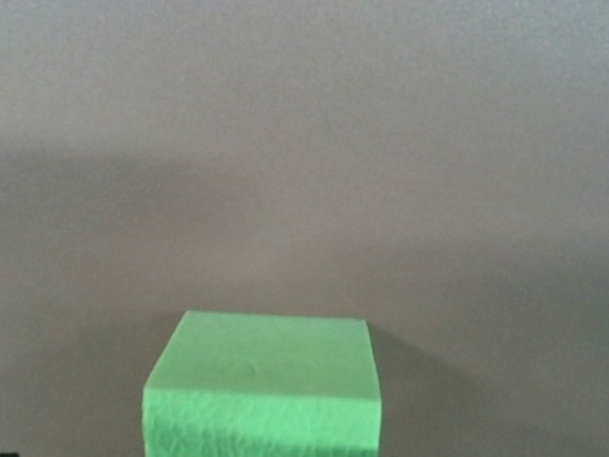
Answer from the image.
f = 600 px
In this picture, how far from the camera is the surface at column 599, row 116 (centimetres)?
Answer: 18.3 centimetres
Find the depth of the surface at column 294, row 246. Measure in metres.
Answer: 0.190 metres
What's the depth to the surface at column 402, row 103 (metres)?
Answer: 0.181 metres
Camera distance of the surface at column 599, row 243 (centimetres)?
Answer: 19.2 centimetres
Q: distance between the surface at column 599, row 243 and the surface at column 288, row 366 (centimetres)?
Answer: 10.5 centimetres
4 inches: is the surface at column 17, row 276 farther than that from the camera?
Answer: yes
